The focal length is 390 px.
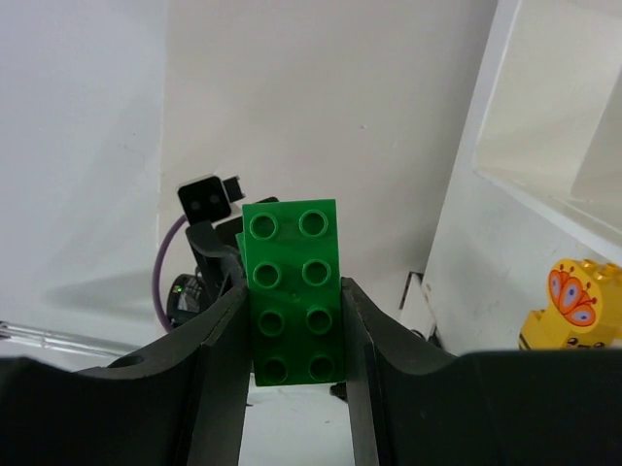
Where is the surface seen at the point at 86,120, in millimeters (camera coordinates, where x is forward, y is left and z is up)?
(781, 466, 236)

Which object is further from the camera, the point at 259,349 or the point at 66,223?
the point at 66,223

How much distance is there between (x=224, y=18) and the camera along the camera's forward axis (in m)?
0.667

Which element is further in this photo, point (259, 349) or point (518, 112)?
point (518, 112)

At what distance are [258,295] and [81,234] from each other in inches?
35.32

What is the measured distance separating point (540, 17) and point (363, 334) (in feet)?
1.039

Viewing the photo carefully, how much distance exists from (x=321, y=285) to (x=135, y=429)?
0.256 ft

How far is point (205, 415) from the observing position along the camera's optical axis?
0.247ft

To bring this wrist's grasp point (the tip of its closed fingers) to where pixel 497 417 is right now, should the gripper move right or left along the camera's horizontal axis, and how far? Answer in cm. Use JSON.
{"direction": "right", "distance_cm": 2.0}

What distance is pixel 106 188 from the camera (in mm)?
827

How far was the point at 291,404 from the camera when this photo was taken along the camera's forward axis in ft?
3.245

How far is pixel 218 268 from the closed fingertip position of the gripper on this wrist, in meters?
0.163

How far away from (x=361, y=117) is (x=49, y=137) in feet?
2.129

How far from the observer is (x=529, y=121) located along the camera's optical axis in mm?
312

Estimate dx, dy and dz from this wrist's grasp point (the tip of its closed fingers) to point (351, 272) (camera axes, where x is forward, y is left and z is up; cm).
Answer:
(67.3, -8.8, -5.9)

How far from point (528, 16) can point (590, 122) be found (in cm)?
9.8

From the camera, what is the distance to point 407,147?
0.727 metres

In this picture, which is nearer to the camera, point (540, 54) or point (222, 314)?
point (222, 314)

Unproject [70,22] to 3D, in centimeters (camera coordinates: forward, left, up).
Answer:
(72.1, 46.0, 40.5)

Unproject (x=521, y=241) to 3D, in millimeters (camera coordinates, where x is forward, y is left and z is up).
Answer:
(402, -220, -6)

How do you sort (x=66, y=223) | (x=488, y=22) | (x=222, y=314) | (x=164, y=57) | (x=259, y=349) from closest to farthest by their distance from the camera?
1. (x=222, y=314)
2. (x=259, y=349)
3. (x=488, y=22)
4. (x=164, y=57)
5. (x=66, y=223)

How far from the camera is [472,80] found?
26.74 inches

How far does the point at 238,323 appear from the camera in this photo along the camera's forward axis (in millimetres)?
108

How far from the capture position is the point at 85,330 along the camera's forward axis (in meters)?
0.951

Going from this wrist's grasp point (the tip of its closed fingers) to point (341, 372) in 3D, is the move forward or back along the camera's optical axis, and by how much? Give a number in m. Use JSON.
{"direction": "back", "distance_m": 0.021}

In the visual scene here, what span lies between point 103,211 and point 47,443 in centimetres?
92.1

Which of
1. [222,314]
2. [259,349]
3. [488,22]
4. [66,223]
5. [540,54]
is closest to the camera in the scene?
[222,314]
